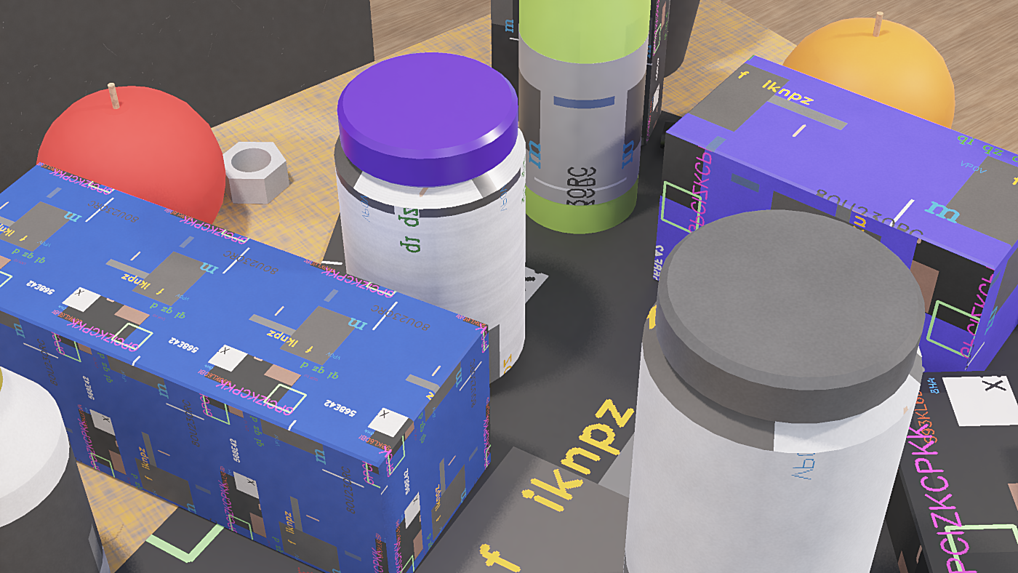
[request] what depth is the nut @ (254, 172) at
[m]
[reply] 0.598 meters
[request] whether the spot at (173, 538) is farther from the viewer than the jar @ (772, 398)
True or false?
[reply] true
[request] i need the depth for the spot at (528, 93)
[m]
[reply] 0.555 meters
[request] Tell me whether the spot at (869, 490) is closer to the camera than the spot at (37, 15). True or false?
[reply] true
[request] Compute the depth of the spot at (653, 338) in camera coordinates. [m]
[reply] 0.350 meters
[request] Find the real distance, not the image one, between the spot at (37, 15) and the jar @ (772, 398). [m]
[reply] 0.708 meters
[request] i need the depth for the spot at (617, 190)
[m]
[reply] 0.579 meters
